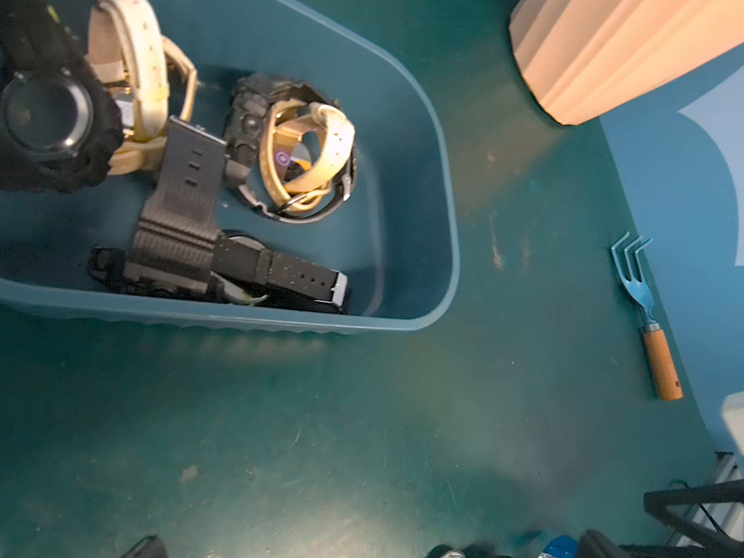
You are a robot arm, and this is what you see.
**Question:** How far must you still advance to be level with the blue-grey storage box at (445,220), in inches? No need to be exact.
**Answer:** 7 in.

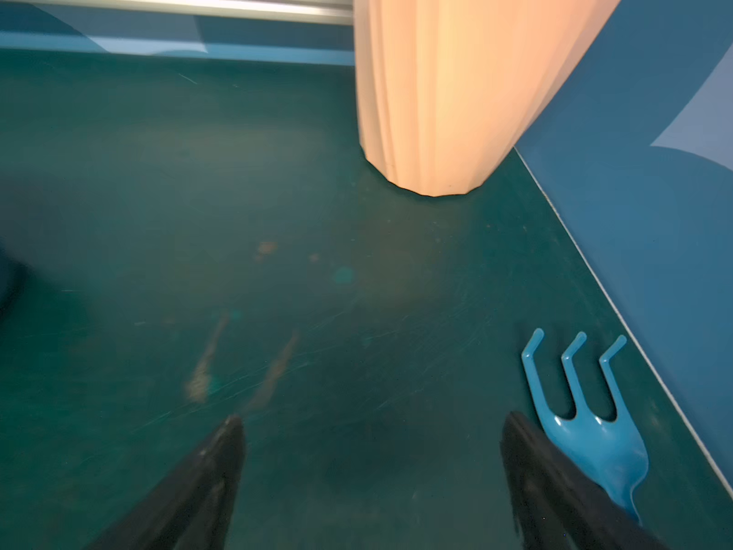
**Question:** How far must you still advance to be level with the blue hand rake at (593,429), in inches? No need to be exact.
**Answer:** 3 in.

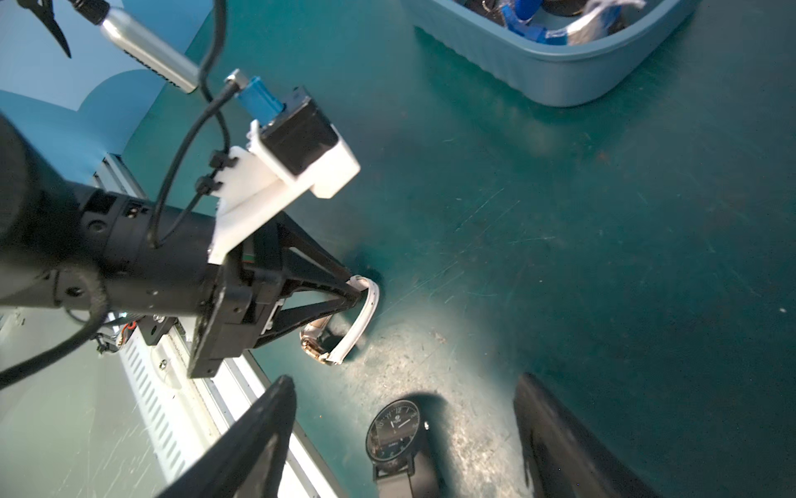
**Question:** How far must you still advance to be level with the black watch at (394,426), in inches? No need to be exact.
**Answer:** 2 in.

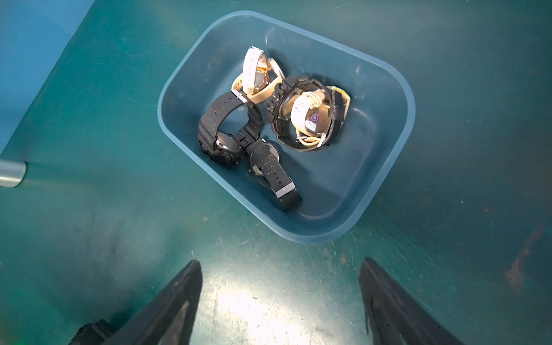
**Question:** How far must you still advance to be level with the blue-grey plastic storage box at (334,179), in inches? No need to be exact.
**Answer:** 5 in.

